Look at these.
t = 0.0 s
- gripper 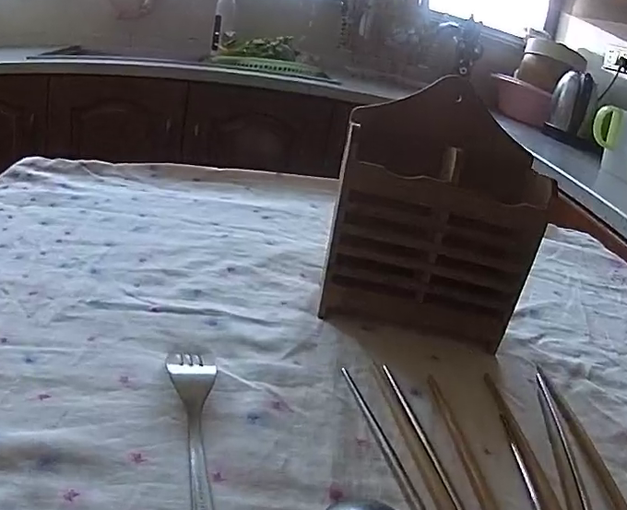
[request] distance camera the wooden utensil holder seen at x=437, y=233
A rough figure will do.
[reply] 15 in
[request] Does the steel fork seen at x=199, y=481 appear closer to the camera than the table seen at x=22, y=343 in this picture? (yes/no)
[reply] Yes
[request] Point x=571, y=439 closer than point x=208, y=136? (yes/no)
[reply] Yes
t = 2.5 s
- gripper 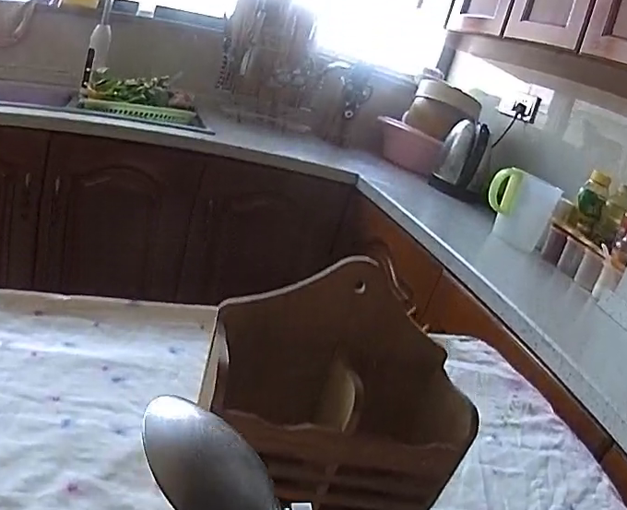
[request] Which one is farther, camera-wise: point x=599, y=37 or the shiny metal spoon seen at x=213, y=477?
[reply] Point x=599, y=37
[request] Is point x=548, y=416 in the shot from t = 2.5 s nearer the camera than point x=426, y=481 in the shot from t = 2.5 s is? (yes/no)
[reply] No
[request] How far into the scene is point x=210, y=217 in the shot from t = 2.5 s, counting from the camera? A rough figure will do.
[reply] 52 in
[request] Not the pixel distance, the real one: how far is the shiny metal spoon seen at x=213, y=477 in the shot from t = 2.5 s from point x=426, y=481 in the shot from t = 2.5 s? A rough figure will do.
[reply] 9 in
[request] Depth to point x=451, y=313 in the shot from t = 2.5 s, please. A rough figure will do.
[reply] 37 in
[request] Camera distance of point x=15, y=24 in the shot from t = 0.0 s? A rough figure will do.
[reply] 66 in
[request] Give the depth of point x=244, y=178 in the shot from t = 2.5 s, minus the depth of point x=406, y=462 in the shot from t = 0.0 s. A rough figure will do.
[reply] 40 in
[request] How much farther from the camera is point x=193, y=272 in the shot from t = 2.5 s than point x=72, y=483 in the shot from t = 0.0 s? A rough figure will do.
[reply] 45 in
